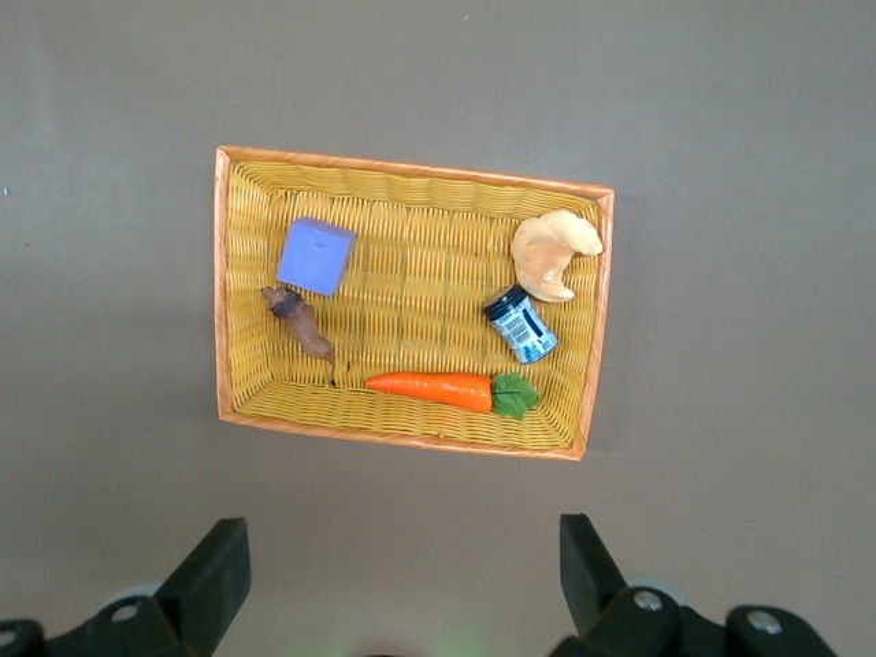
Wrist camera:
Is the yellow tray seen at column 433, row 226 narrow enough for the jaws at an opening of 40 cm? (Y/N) Y
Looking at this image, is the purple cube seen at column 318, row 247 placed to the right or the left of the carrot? left
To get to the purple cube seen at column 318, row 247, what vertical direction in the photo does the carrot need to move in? up
